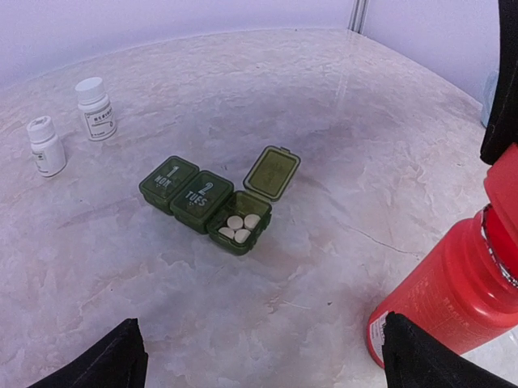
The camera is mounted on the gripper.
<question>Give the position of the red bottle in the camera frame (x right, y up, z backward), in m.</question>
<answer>(0.073, -0.036, -0.082)</answer>
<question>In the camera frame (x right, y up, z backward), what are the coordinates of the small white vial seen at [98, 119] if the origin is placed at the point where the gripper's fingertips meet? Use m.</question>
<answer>(-0.157, 0.123, -0.146)</answer>
